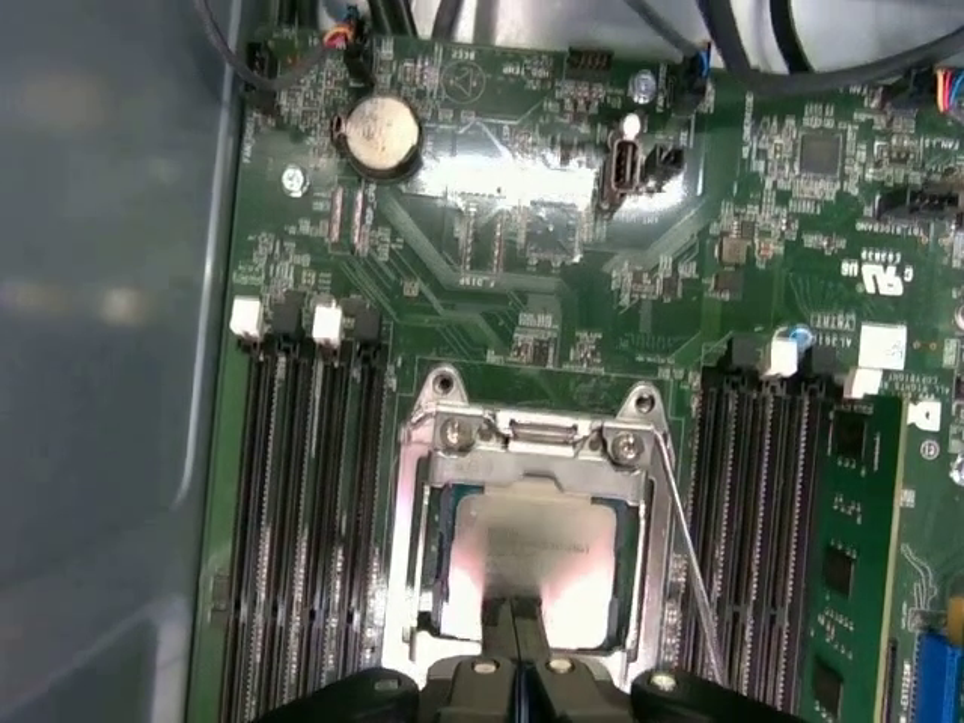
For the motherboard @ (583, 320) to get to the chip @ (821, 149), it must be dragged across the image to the right.
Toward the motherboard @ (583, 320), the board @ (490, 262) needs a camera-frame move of 0.03 metres right, 0.02 metres down and 0.00 metres back.
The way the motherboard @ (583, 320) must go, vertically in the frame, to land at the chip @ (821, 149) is up.
